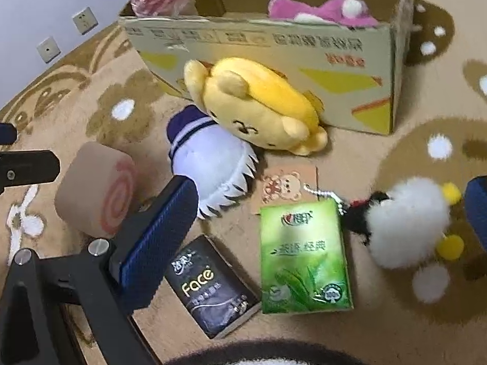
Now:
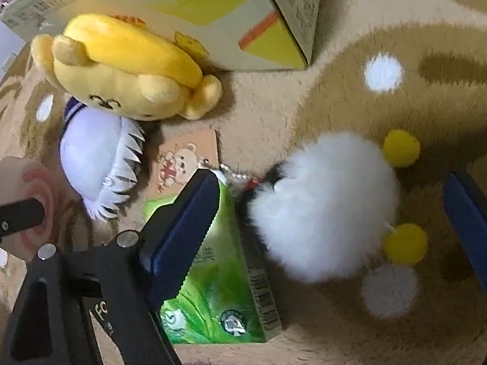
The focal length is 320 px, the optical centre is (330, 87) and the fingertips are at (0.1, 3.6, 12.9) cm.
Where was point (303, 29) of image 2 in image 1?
[395, 109]
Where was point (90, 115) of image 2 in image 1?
[217, 133]
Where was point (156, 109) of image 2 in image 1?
[284, 142]
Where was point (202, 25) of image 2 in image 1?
[333, 92]
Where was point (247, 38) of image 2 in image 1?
[360, 108]
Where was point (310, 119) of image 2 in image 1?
[388, 169]
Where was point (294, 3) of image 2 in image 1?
[396, 92]
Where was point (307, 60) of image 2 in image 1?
[392, 130]
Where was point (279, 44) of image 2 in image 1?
[379, 116]
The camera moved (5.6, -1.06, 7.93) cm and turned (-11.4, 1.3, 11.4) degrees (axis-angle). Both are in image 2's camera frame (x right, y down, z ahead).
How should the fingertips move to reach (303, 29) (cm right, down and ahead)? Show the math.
Same point in image 1: (395, 109)
Lens distortion: small
Corrected for the turn = (395, 109) rotated by (11.4, -1.3, -11.4) degrees = (385, 33)
Parallax in x = 385 − 303 = 82 px
Pixels from centre = 385 − 330 = 55 px
Depth = (focal length × move right − pixels from centre × move ahead) ÷ parallax = (320 × 5.6 − 55 × 7.93) ÷ 82 = (1792 − 436.15) ÷ 82 = 1355.85 ÷ 82 = 16.5 cm
Right of the camera = (x − centre x) × depth ÷ focal length = (303 − 330) × 16.5 ÷ 320 = -1.4 cm
Down from the camera = (y − centre y) × depth ÷ focal length = (29 − 87) × 16.5 ÷ 320 = -3.0 cm
Offset = (right, down, depth) − fingertips = (-1.4, -3.0, 16.5) − (0.1, 3.6, 12.9) = (-1.5, -6.6, 3.6) cm
Between the fingers? no
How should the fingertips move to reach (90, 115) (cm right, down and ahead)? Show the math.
Same point in image 1: (217, 133)
Lens distortion: too large to triangulate
Depth by eye ≈ 14.9 cm
Right of the camera ≈ -14.1 cm
Down from the camera ≈ 1.7 cm
Offset = (right, down, depth) − fingertips = (-14.1, 1.7, 14.9) − (0.1, 3.6, 12.9) = (-14.2, -1.9, 2.0) cm
Between the fingers? no
